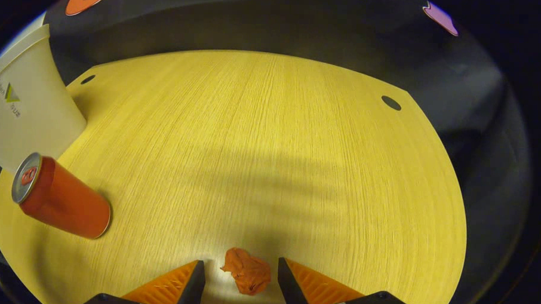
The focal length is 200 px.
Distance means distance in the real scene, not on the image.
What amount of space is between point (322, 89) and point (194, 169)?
0.954 feet

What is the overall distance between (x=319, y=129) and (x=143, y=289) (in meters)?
0.284

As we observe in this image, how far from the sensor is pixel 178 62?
14.36 inches

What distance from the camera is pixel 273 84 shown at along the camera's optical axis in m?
0.334

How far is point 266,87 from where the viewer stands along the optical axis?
12.79 inches

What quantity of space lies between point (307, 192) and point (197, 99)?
23.1cm

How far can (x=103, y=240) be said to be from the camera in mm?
121

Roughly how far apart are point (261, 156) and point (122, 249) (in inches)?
7.76

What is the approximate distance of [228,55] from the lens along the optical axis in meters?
0.392

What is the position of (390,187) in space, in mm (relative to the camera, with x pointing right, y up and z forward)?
(173, -48, 226)

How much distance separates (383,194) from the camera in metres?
0.216

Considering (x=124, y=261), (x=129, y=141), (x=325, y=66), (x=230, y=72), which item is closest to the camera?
(x=124, y=261)

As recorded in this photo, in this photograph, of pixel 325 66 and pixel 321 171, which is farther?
pixel 325 66

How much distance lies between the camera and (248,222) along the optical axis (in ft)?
0.553

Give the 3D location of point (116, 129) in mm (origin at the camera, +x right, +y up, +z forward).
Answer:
(-232, 49, 220)

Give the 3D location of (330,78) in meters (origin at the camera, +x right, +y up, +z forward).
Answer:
(0.138, 0.188, 0.383)

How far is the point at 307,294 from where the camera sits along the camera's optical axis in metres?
0.073

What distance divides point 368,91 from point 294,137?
0.923 feet

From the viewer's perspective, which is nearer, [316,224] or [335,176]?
[316,224]

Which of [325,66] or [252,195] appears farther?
[325,66]

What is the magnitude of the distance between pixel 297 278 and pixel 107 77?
609mm

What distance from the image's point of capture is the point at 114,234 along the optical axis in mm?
130

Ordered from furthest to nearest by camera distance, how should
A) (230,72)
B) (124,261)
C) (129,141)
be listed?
(230,72), (129,141), (124,261)
